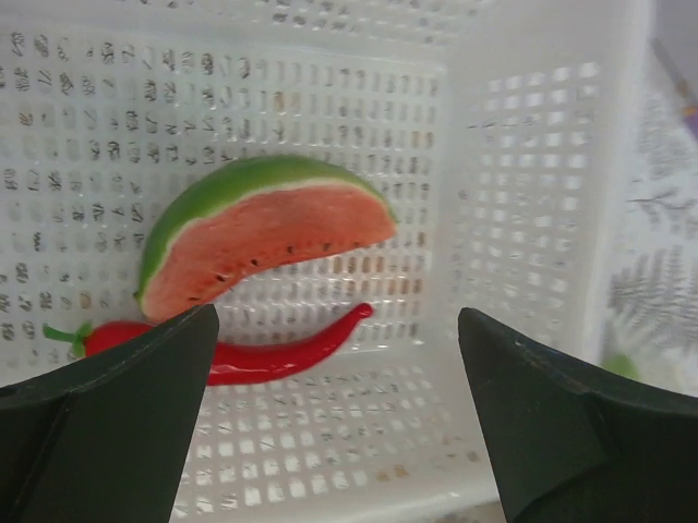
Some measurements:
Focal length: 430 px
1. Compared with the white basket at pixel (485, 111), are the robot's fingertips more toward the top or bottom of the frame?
bottom
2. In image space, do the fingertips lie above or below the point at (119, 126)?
below
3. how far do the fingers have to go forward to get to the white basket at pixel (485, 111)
152mm
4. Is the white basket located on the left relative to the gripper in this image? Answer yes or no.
no
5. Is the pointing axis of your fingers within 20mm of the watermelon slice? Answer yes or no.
no
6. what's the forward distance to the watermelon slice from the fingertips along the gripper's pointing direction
72mm
